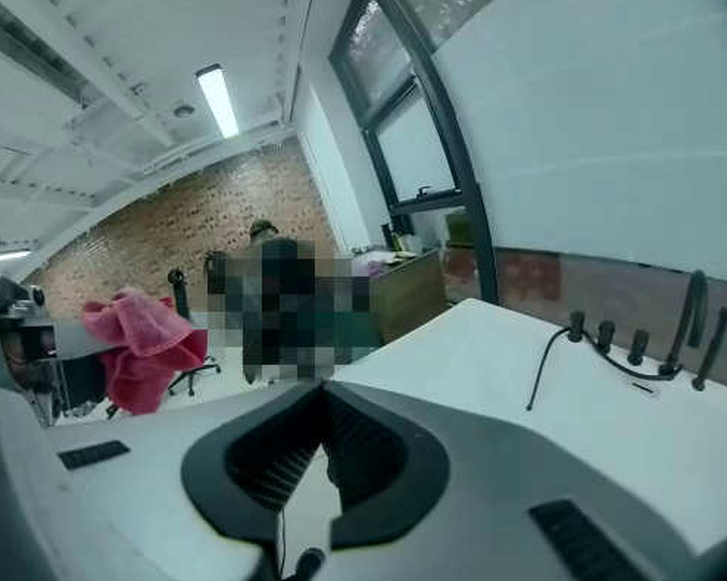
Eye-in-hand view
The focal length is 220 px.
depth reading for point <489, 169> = 106 centimetres
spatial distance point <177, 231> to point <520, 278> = 381 centimetres
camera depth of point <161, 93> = 104 centimetres
